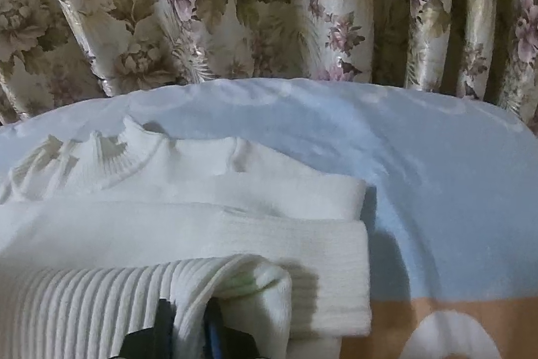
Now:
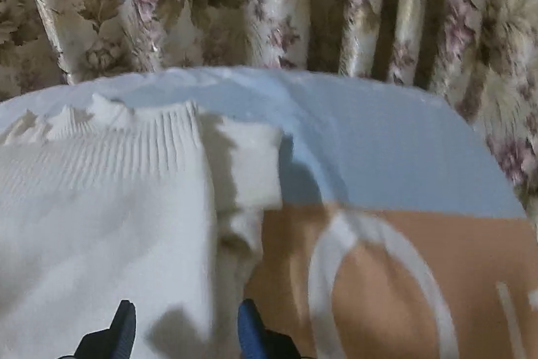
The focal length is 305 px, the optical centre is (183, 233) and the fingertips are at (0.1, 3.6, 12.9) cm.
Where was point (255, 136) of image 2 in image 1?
[333, 192]
